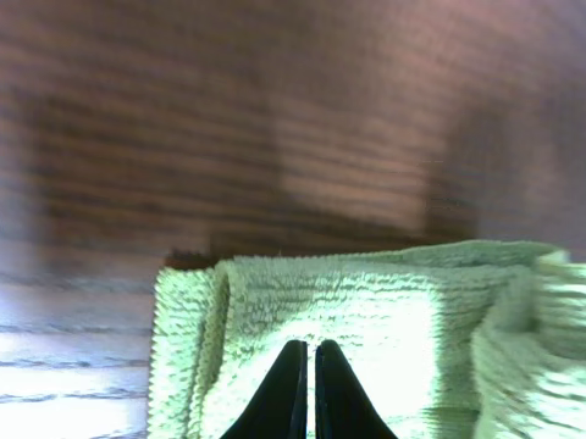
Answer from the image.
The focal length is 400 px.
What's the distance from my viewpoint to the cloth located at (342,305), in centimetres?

13.6

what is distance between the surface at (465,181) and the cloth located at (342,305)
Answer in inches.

3.2

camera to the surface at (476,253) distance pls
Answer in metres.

0.167

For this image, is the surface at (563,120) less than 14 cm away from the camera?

No

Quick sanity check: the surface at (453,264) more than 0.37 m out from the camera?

No

